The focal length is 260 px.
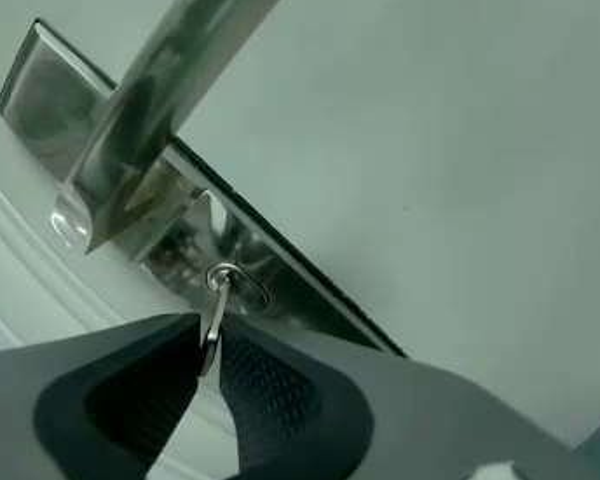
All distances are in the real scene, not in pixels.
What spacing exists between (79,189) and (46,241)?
0.424 ft

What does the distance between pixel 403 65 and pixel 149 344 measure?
5.88 inches

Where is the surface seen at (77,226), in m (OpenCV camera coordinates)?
(-0.066, -0.002, 0.061)

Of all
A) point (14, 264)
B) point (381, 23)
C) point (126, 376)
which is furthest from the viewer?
point (14, 264)

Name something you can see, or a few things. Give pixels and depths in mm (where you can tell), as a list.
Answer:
- handle (192, 60): 45 mm
- small silver key (217, 320)

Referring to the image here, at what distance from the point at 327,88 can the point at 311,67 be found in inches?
0.45

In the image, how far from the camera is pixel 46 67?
0.239 ft

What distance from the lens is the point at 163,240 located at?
11.5 centimetres

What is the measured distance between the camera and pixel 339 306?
0.15 meters

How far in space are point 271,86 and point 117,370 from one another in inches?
4.73

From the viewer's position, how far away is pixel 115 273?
136 millimetres

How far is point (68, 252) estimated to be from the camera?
12.8cm

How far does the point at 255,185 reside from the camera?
122 mm

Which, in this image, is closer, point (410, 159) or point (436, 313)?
point (410, 159)

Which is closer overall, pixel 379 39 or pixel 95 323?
pixel 379 39

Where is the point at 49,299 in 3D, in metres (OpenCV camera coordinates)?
(-0.173, 0.054, 0.136)

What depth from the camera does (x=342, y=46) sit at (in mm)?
100

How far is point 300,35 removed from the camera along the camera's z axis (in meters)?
0.10
